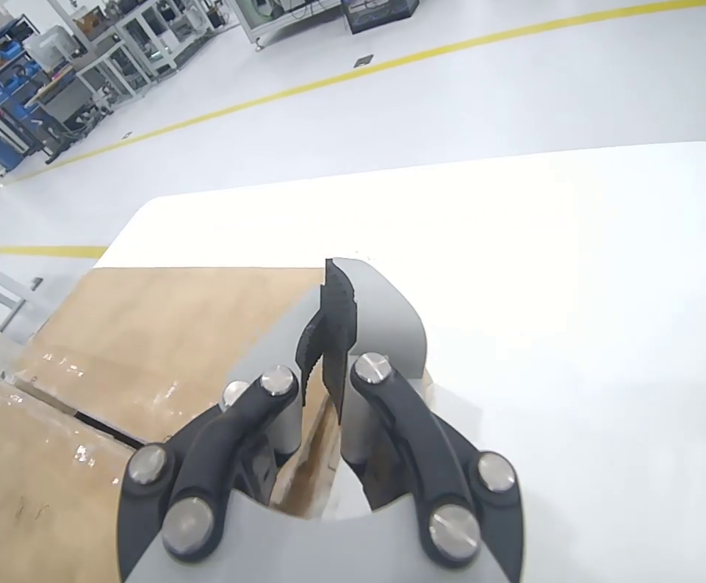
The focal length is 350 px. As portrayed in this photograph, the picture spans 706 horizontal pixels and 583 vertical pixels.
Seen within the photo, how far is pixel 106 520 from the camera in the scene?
0.538ft

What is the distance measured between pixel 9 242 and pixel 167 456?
4331 mm

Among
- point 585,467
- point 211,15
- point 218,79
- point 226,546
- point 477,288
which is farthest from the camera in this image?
point 211,15

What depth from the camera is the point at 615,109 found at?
1212mm

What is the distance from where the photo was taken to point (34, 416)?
232mm

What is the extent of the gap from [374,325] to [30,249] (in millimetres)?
3695

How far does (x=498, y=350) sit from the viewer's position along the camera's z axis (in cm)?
30.7

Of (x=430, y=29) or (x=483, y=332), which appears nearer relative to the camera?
(x=483, y=332)

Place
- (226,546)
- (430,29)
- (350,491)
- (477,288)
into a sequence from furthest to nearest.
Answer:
1. (430,29)
2. (477,288)
3. (350,491)
4. (226,546)

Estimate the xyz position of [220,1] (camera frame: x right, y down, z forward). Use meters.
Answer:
(-1.824, -3.987, 4.515)

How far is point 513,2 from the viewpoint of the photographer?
6.242ft

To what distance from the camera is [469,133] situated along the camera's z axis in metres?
1.429

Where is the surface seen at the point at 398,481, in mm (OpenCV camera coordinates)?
(9, 40, 75)

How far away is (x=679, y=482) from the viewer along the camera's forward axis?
0.216 metres

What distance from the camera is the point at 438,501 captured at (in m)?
0.062

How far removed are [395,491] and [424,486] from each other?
1.6 cm

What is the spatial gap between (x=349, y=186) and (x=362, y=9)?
2568 millimetres

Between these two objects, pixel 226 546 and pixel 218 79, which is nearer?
pixel 226 546

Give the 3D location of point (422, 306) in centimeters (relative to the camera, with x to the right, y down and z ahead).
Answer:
(6.7, 1.6, 35.9)

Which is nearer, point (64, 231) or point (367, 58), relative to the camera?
point (367, 58)

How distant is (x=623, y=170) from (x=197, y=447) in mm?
444

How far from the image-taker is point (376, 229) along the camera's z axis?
0.445 metres

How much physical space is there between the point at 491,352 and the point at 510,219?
152mm
